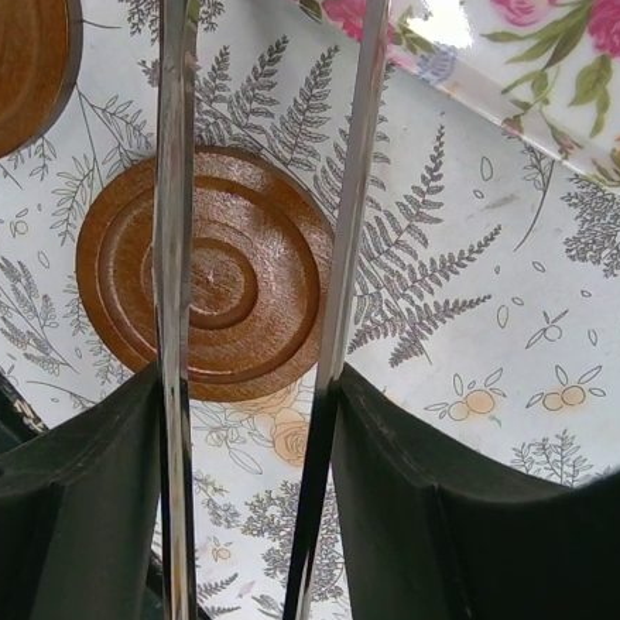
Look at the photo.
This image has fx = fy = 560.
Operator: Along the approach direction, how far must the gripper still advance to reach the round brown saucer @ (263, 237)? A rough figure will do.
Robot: About 0.07 metres.
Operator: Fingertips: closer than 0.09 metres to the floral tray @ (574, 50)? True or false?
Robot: false
